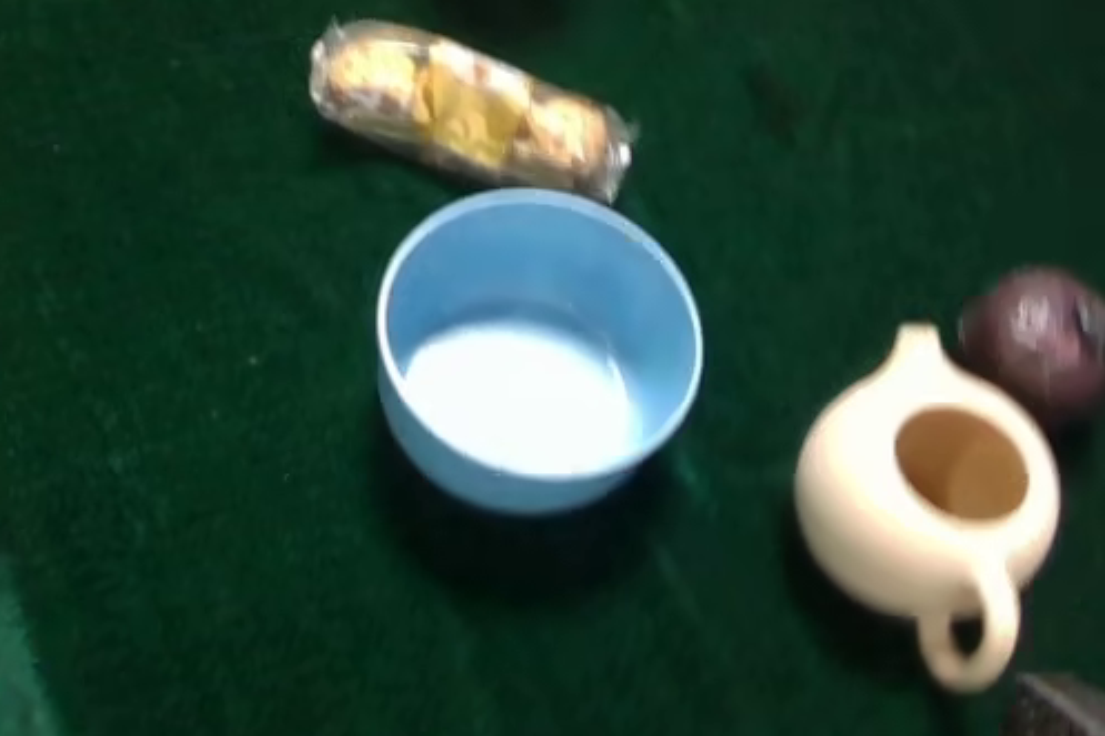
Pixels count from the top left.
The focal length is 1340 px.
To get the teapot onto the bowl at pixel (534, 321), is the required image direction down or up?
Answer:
up
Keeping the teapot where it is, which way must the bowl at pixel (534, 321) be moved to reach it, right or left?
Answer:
right
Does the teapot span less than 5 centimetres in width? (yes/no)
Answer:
no
